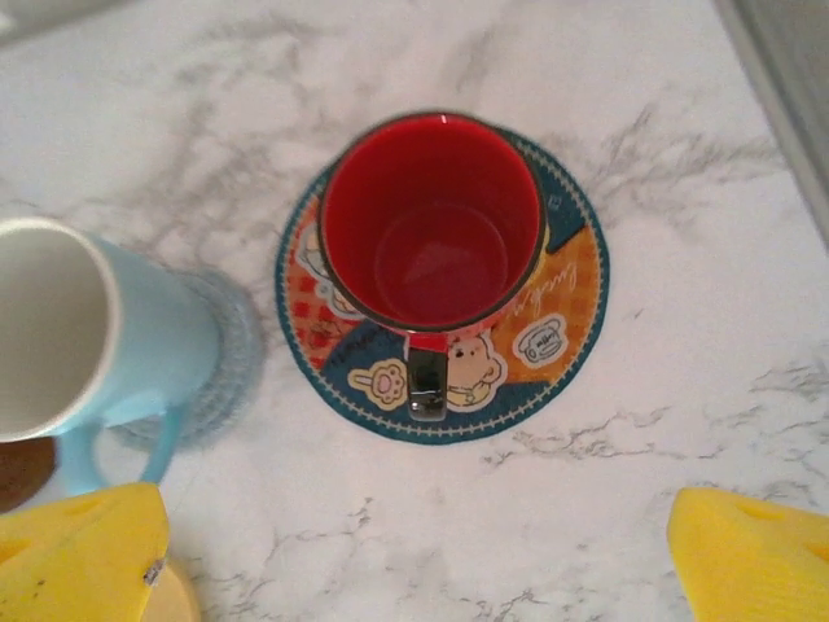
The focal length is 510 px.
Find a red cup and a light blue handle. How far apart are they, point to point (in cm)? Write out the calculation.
Red cup: at (430, 223), depth ≈ 28.0 cm
Light blue handle: at (75, 443), depth ≈ 18.6 cm
Offset in the image plane ≈ 16.6 cm
Depth offset = 28.0 − 18.6 = 9.4 cm
Distance = √(offset in the image plane² + depth offset²) = √(16.6² + 9.4²) = 19.1 cm
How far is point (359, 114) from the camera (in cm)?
30.1
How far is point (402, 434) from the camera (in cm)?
26.9
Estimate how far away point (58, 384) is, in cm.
22.9
